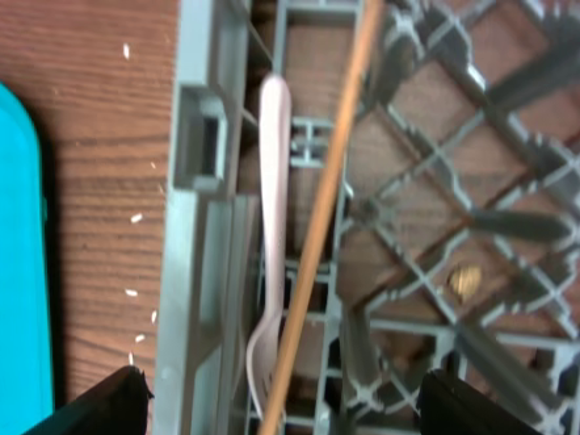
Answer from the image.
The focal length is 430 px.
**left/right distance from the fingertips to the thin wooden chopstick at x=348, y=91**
right by 2.9 cm

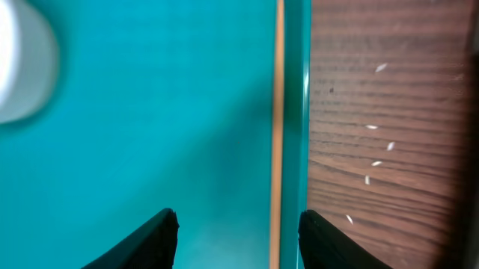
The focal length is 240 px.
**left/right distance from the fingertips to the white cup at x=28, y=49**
left by 13.7 cm

